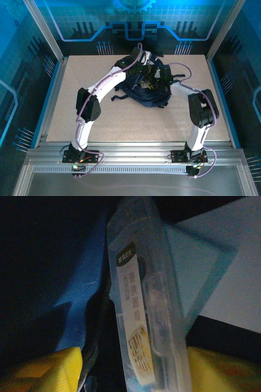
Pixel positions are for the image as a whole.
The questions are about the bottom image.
What's the as-the-crow-flies distance from the spot at (215, 381) to the spot at (227, 261)? (in centimetres) 5.3 cm.
Checking: how far is the spot at (227, 261) from my camera right now? (in centimetres) 7.5 cm.
Need depth of the spot at (72, 371) from the camera. (in centimetres) 8.0 cm.
how far away is the spot at (37, 364) from the camera in this shot
(in centimetres) 7.1 cm.
